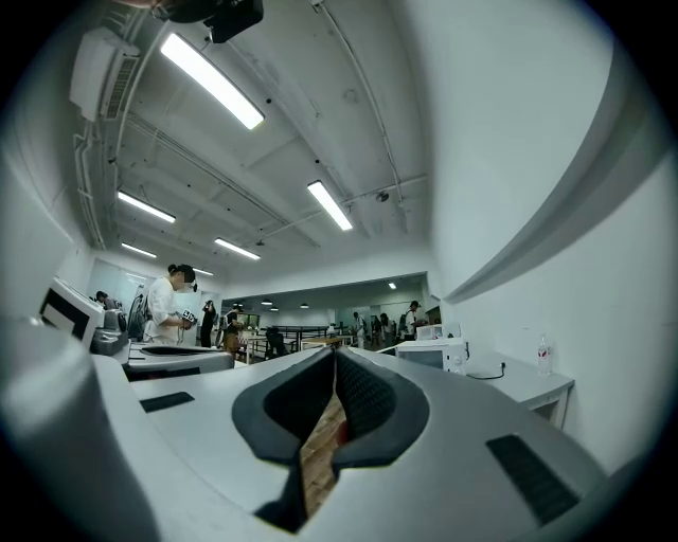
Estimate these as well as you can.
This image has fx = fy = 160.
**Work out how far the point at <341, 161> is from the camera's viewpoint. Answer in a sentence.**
Measured from the camera, the point at <341, 161> is 2.05 metres away.

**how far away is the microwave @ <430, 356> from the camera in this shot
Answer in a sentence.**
In this image, the depth of the microwave @ <430, 356> is roughly 0.80 metres.

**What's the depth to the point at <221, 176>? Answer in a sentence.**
The point at <221, 176> has a depth from the camera of 2.09 metres.

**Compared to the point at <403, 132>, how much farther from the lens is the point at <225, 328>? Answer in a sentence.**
The depth of the point at <225, 328> exceeds that of the point at <403, 132> by 1.81 metres.

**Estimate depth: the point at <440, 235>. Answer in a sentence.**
The point at <440, 235> lies at roughly 2.13 metres from the camera.

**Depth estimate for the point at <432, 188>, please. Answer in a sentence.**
The depth of the point at <432, 188> is 1.87 metres.

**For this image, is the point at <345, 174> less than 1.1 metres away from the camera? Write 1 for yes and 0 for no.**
0

